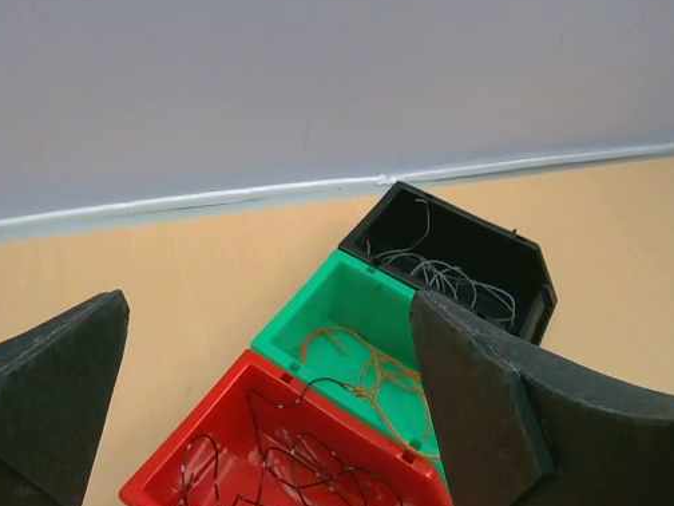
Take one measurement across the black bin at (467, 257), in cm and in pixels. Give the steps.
Actual size: about 18.3 cm
Edges: (368, 215), (555, 302)
Size in pixels = sqrt((555 - 368)^2 + (302 - 215)^2) = 206 px
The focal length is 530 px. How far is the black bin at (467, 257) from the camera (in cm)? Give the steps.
Distance = focal length * actual size / size in pixels = 530 * 18.3 / 206 = 47.1 cm
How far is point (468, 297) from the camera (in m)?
0.493
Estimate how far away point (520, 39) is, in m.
0.566
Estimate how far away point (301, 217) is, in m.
0.571
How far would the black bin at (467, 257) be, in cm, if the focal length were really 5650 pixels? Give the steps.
Distance = focal length * actual size / size in pixels = 5650 * 18.3 / 206 = 501.9 cm
